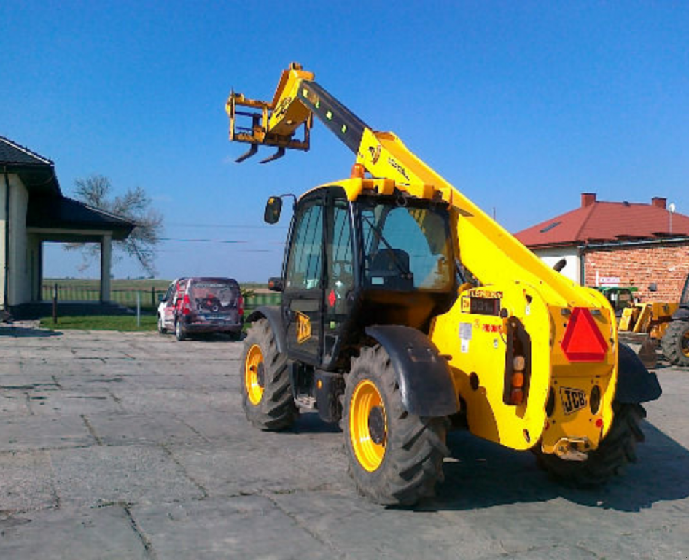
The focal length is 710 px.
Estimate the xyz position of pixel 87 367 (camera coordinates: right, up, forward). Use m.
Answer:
(-4.58, -1.57, 12.75)

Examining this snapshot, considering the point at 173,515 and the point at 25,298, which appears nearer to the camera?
the point at 173,515

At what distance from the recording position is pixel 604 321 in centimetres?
512

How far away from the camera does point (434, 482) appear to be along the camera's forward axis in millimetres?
5027

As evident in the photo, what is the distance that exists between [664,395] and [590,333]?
7.39 m

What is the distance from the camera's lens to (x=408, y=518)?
16.5ft

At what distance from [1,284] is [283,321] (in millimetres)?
19252

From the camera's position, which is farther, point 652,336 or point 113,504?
point 652,336

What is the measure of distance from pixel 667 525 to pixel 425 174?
359 cm

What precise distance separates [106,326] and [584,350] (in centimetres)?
1967

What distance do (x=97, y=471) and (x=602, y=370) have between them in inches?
162

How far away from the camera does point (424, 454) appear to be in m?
4.95

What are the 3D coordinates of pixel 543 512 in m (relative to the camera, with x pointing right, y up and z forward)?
(1.48, -1.72, 5.31)

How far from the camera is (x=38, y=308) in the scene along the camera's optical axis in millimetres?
26734

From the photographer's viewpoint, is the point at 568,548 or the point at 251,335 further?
the point at 251,335

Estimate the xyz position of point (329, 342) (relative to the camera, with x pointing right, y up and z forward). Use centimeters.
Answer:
(-14, -55, 634)

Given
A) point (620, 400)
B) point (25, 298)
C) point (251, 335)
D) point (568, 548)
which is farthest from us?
point (25, 298)

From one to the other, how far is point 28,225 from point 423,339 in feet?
84.8

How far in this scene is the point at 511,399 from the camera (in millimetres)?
4930

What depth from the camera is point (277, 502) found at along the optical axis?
5.33 meters

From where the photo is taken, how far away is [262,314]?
8219 mm

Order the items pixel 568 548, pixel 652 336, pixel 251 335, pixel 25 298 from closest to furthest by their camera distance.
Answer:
1. pixel 568 548
2. pixel 251 335
3. pixel 652 336
4. pixel 25 298

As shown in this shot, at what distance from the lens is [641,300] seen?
29.3 meters
